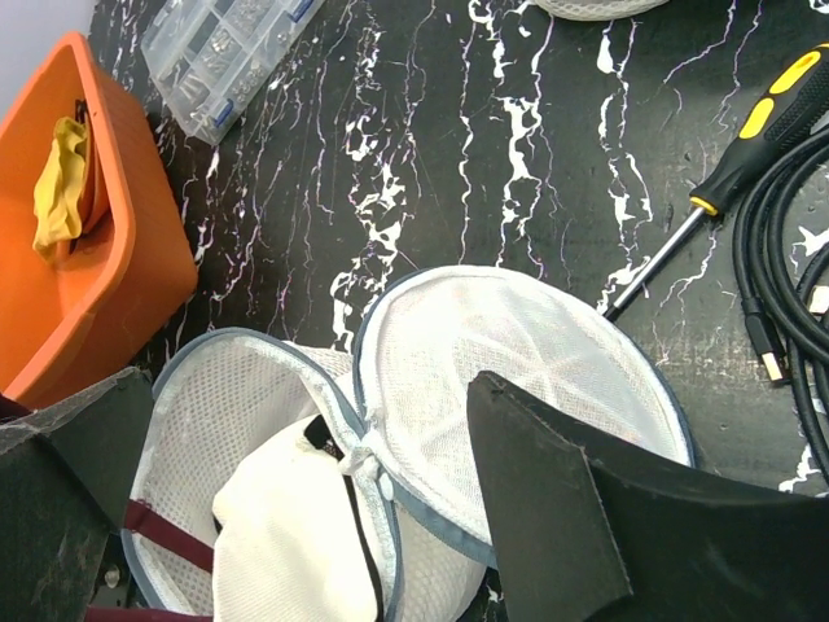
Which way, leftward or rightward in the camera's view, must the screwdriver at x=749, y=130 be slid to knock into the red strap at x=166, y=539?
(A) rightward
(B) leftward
(B)
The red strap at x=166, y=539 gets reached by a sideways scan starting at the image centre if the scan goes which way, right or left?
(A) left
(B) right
(A)
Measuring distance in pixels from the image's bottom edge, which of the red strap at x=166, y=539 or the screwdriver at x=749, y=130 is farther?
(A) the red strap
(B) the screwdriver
(B)
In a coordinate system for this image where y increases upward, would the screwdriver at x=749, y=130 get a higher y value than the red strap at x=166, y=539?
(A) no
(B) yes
(B)
